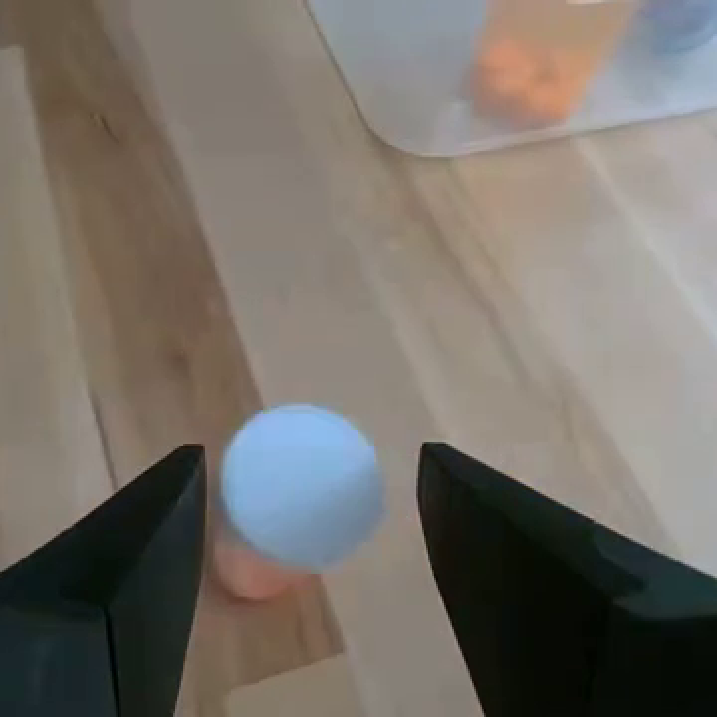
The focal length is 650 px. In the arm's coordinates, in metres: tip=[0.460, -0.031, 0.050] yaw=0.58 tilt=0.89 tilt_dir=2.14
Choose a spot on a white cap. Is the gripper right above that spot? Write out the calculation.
White cap: pixel (301, 484)
Where the gripper would land: (326, 467)
Error right in the image ≈ -0.005 m
Error up in the image ≈ -0.005 m
Image right, in the arm's axes = (cos(yaw), sin(yaw)) = (cos(0.58), sin(0.58)) = (0.836, 0.548)
Image up, in the arm's axes = (-sin(yaw), cos(yaw)) = (-0.548, 0.836)
Move = error right × image right + error up × image up = -0.005 × (0.836, 0.548) + (-0.005) × (-0.548, 0.836) = (-0.001, -0.007) m
Target = tip + move = (0.460, -0.031) + (-0.001, -0.007) = (0.459, -0.038) m
Length of the move = √((-0.001)² + (-0.007)²) = 0.007 m
Lined up (within 0.02 m)? 0.007 < 0.02, so yes
